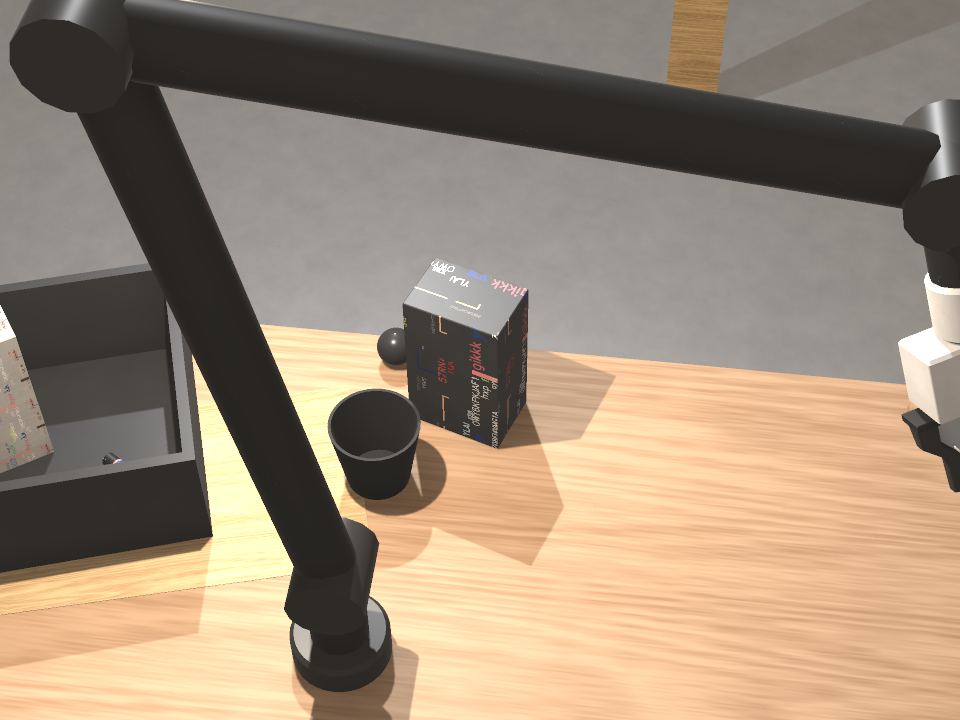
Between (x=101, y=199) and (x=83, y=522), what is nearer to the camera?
(x=83, y=522)

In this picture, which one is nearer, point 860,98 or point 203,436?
point 203,436

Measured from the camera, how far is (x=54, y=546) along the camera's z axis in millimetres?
1499

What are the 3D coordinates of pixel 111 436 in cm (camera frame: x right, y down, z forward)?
(-37.1, 7.7, 161.6)

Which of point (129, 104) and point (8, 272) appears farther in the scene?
point (8, 272)

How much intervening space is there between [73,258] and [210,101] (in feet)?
1.62

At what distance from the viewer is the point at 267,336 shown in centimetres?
170.9

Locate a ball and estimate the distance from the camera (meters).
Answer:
(392,346), 1.651 meters

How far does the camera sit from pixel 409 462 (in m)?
1.54

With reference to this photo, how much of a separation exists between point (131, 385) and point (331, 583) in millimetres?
445

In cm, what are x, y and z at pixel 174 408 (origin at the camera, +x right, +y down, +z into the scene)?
(-31.2, 4.9, 163.9)

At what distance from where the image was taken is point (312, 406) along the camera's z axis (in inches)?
64.69

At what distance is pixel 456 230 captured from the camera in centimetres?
302.6

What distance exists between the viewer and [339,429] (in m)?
1.55

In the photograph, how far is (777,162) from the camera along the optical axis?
101.1 centimetres

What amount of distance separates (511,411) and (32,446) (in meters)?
0.47

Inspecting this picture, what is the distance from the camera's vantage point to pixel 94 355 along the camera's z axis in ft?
5.51

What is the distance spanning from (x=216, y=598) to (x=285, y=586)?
0.211 ft
